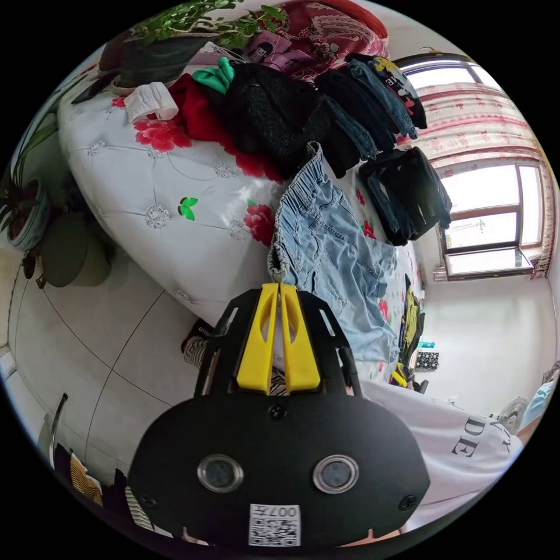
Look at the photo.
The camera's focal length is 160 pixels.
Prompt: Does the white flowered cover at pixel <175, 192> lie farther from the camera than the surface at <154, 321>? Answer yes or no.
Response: No

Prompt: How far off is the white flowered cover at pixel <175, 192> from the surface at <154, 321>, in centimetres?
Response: It comes to 86.5 cm.

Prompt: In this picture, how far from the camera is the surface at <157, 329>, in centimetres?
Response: 74.8 cm, roughly.

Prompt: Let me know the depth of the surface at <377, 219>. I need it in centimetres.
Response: 72.0 cm or so.

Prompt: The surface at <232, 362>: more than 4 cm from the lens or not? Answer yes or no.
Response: Yes

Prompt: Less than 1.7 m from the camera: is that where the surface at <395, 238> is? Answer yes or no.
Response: Yes

